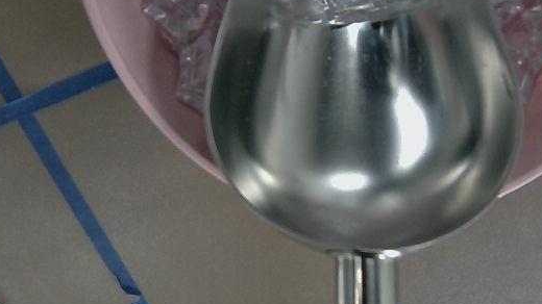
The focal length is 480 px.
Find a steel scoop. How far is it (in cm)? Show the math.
Location: (368, 136)
Edge pixels: (221, 168), (510, 168)
Apparent size = 510 - 221 = 289 px
Physical size ~ 9.0 cm
Distance = focal length * physical size / apparent size = 480 * 9.0 / 289 = 14.9 cm
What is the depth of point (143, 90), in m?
0.165
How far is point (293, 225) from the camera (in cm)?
13.9
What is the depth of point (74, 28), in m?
0.246
